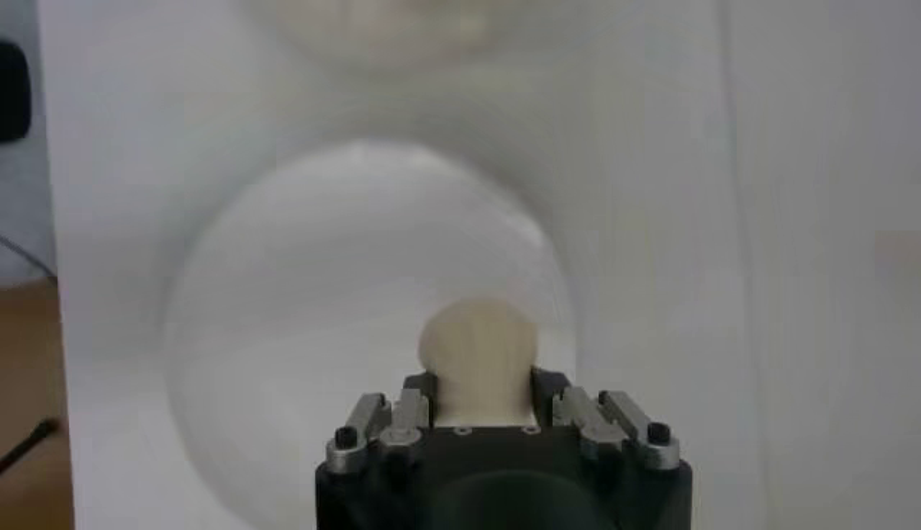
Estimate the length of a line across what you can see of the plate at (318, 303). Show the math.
Real size ≈ 30.4 cm
Edge pixels: (175, 418), (525, 210)
Size in the image = √((525 − 175)² + (418 − 210)²) = 407 px
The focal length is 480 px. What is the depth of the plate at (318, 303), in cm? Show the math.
Depth = focal length × real size / size in the image = 480 × 30.4 / 407 = 35.9 cm
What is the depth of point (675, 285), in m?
0.45
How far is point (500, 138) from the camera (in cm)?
41.9
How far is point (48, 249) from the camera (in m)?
0.78
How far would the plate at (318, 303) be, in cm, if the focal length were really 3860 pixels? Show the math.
Depth = focal length × real size / size in the image = 3860 × 30.4 / 407 = 288.3 cm
